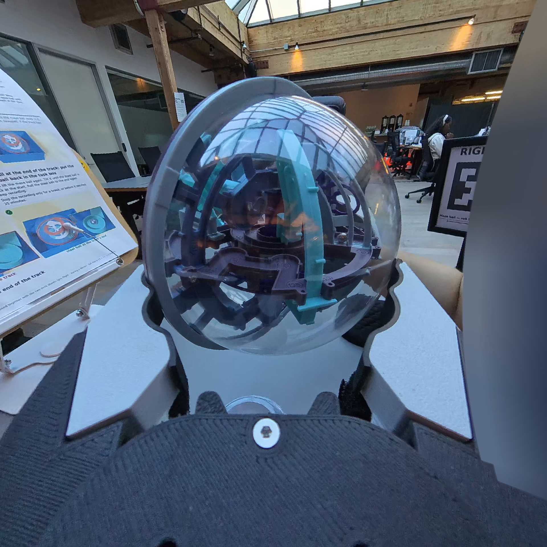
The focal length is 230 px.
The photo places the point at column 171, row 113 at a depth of 4.121 m.
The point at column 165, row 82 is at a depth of 3.902 m.
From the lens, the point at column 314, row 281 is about 0.103 m away.
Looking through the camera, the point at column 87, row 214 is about 0.399 m away.
